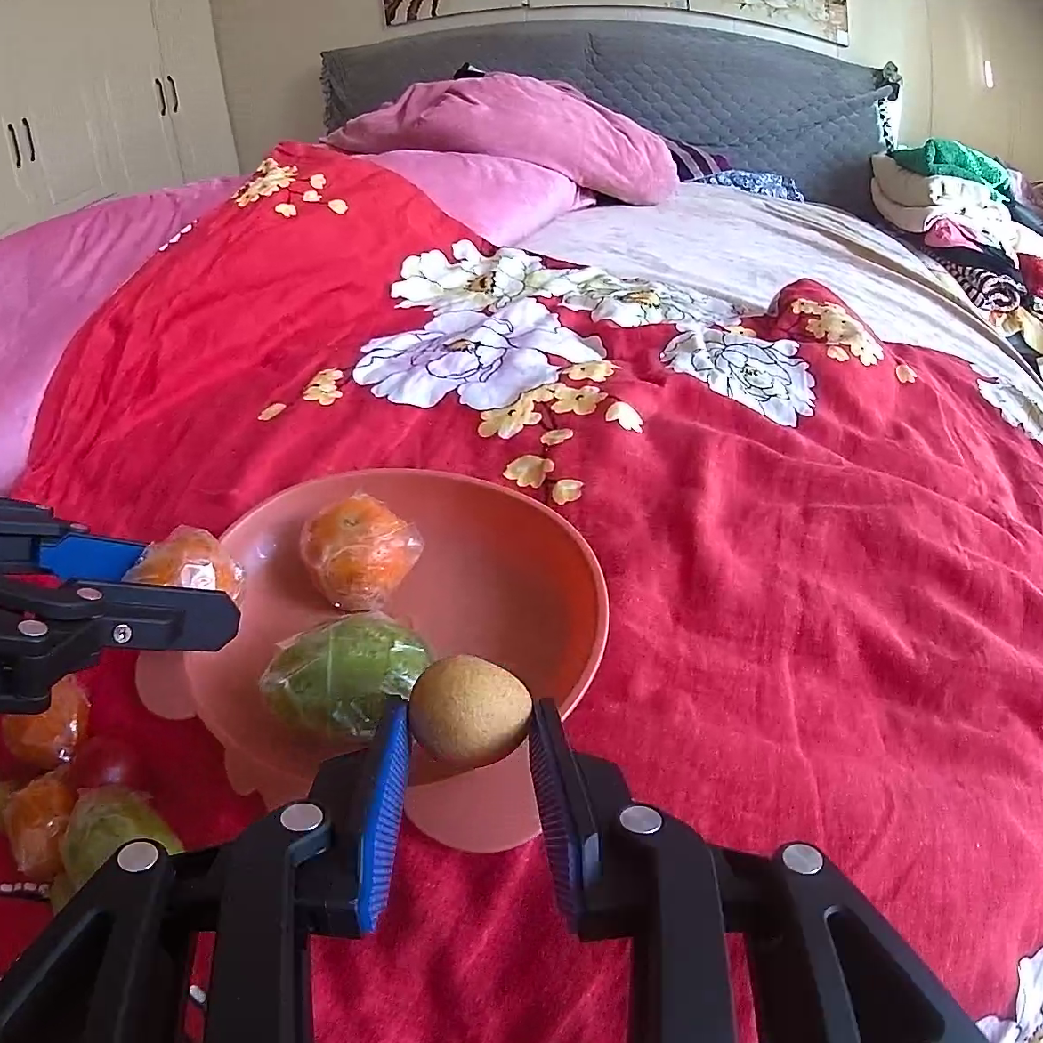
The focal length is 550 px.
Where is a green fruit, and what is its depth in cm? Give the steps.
Position in the image: (329, 682)
Edge pixels: (308, 731), (379, 614)
Apparent size = sqrt((379 - 308)^2 + (731 - 614)^2) = 137 px
Physical size: about 4.0 cm
Distance = focal length * physical size / apparent size = 550 * 4.0 / 137 = 16.1 cm
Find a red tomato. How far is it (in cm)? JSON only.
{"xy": [101, 762], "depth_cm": 15.5}
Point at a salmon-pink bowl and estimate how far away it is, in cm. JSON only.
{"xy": [507, 585], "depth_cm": 20.0}
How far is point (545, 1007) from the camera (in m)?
0.106
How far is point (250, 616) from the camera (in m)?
0.205
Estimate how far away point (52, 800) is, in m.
0.140
